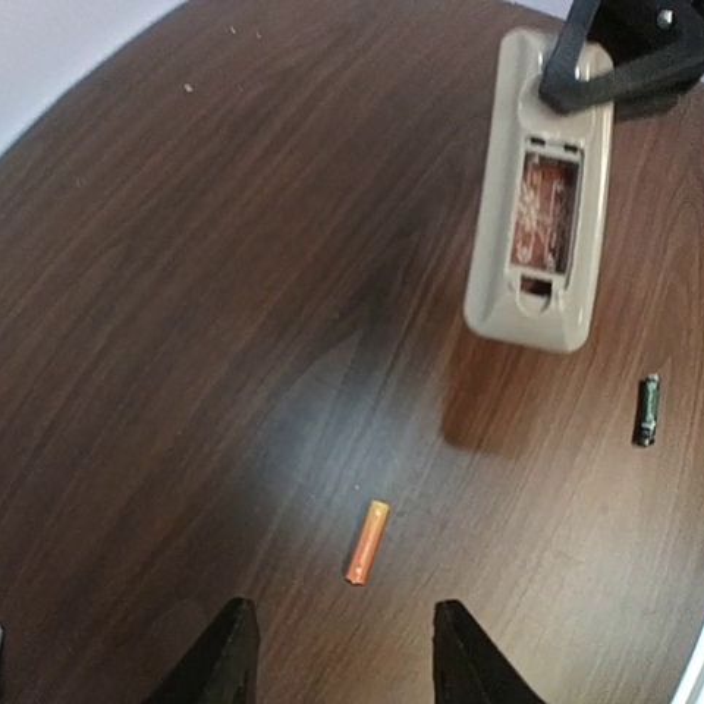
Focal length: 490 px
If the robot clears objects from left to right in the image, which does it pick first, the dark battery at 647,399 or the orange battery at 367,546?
the orange battery
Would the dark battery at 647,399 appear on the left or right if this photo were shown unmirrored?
right
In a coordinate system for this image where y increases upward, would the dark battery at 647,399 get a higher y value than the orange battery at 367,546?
yes
